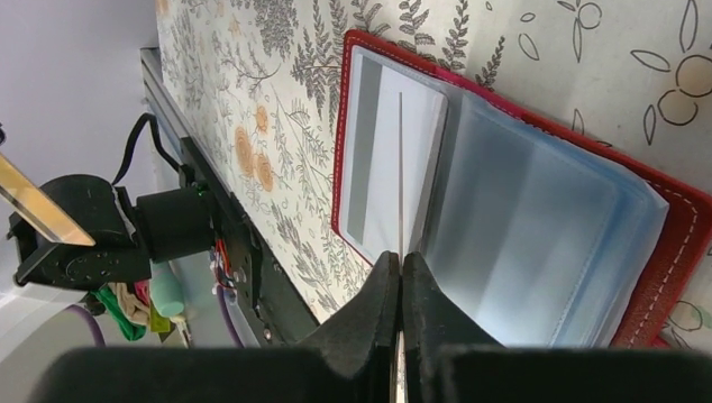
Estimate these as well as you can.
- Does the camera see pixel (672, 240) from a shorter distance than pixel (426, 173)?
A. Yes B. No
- A
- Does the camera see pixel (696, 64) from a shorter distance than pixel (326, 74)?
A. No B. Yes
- B
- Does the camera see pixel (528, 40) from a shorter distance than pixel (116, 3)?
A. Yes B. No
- A
